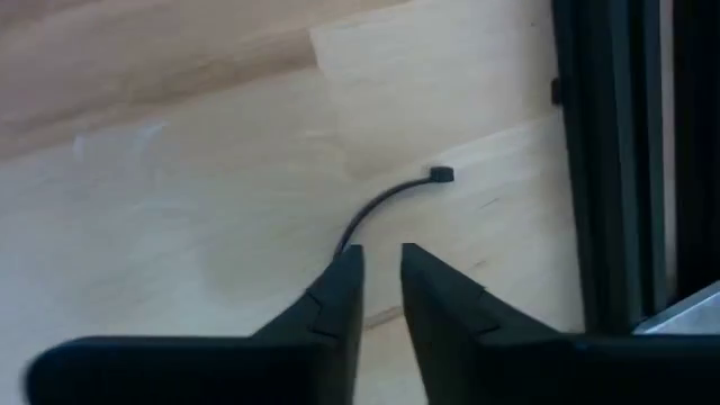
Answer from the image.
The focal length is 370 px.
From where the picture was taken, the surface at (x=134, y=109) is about 0.098 metres away.
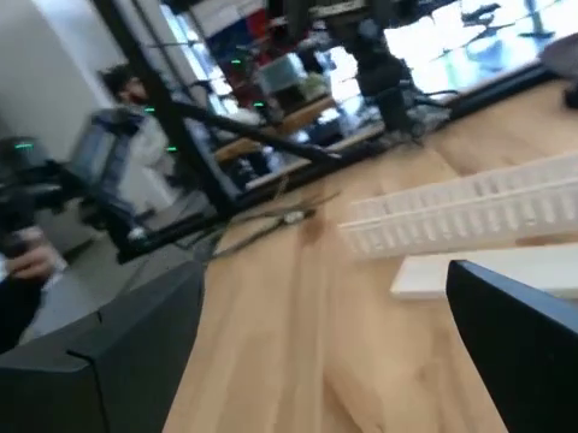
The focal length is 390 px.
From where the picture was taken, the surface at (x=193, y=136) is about 0.712 metres away.
